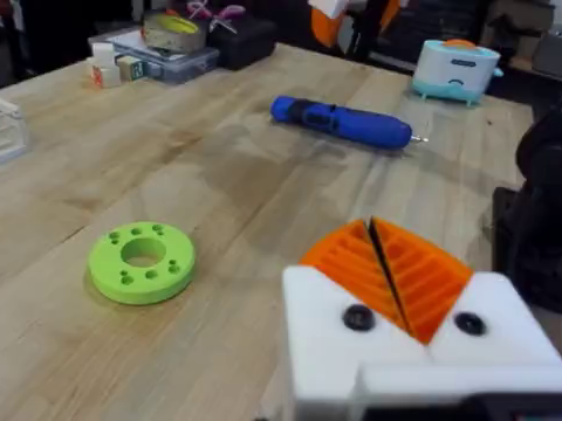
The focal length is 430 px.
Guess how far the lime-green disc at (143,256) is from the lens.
approx. 38.9 centimetres
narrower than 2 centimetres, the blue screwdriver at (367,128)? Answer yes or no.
no
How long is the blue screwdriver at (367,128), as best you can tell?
approx. 24.2 centimetres
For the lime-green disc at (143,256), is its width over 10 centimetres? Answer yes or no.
no
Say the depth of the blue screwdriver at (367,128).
approx. 59.6 centimetres
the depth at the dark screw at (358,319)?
approx. 10.9 centimetres
